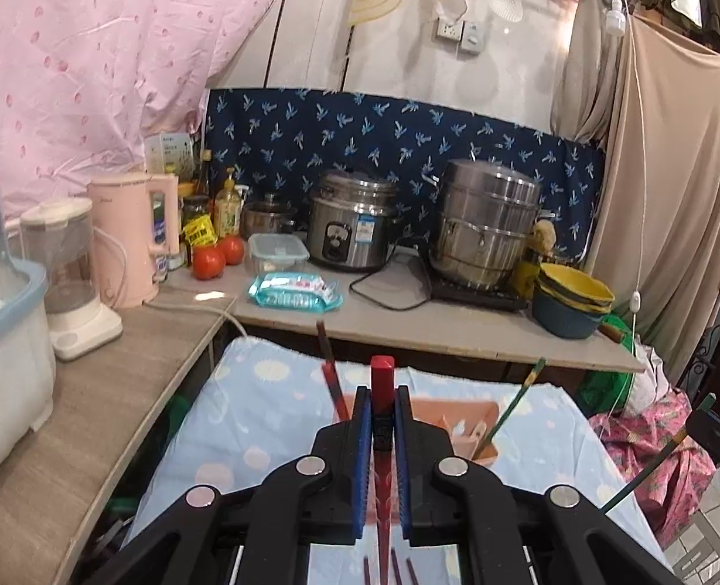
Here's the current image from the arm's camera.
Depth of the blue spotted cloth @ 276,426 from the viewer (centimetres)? 46.9
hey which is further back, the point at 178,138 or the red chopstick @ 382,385 point at 178,138
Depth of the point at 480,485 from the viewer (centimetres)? 6.4
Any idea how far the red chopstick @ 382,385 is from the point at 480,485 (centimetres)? 5.0
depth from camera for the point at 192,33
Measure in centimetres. 76.1
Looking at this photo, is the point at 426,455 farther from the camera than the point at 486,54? No.
